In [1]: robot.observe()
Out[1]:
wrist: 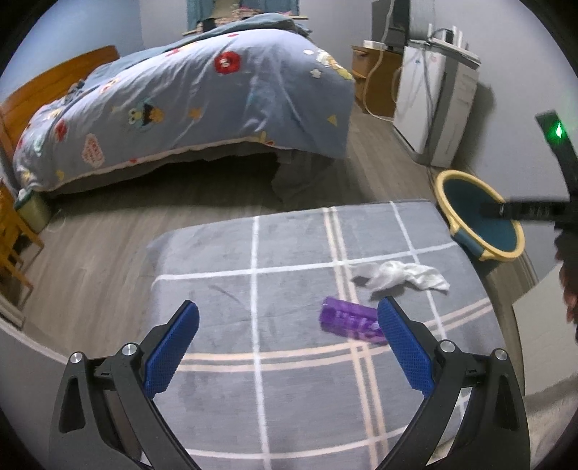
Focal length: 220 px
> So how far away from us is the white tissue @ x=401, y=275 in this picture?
About 0.263 m.
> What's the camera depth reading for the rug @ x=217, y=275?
About 0.299 m.
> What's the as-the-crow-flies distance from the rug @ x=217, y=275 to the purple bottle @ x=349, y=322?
About 0.187 m.
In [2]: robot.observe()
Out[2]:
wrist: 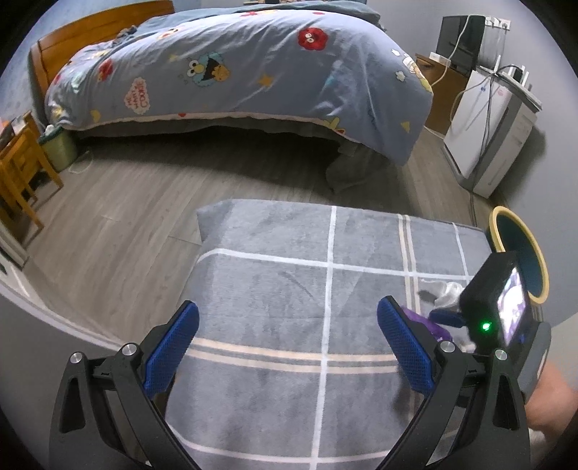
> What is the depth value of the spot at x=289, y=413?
About 0.175 m.
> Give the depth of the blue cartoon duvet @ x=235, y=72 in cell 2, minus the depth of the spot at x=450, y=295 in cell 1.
0.237 m.
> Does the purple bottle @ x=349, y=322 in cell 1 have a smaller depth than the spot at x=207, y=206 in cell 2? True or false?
True.
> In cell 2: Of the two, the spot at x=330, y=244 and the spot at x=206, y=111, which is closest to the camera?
The spot at x=330, y=244.
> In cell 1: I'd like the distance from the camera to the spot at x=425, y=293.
About 0.268 m.
